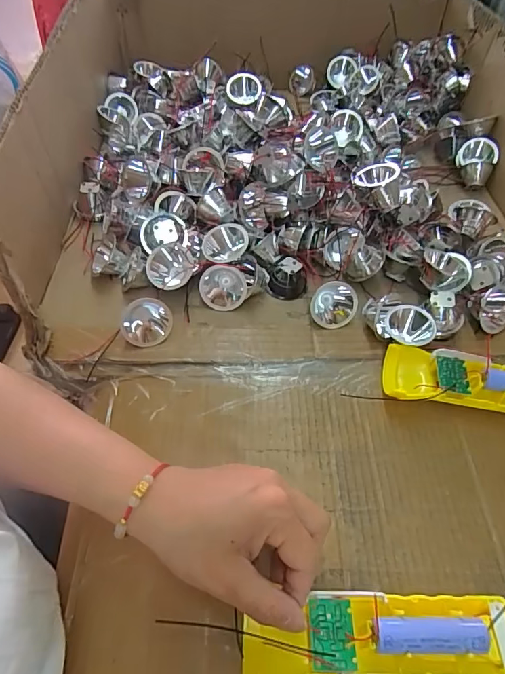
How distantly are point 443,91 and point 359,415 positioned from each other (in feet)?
1.417

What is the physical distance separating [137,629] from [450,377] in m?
0.285

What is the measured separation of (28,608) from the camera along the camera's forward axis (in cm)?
22.8

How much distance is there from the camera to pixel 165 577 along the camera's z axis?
29.3cm

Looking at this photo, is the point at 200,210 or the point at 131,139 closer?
the point at 200,210

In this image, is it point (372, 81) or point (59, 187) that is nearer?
point (59, 187)

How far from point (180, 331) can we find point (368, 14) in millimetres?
514

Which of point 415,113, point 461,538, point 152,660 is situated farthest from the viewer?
point 415,113

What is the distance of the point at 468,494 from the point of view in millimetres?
319

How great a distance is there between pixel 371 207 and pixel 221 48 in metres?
0.360

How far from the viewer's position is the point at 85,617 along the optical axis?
0.919ft

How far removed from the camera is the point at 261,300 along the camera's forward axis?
1.402ft

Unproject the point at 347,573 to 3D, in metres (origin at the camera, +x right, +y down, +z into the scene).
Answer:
(0.064, 0.159, 0.293)

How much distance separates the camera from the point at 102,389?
376mm

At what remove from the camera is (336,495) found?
32.4 centimetres

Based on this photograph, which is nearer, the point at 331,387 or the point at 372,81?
the point at 331,387

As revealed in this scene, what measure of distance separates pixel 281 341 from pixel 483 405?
172 millimetres

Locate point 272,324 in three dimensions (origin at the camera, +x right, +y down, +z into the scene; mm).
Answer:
(20, -11, 409)

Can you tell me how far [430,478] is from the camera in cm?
32.8

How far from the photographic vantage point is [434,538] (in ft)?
0.990

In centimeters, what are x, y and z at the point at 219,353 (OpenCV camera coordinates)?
(-2.8, 1.6, 38.7)

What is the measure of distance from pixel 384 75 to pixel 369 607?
0.615 m

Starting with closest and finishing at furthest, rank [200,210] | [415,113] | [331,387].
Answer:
[331,387] → [200,210] → [415,113]
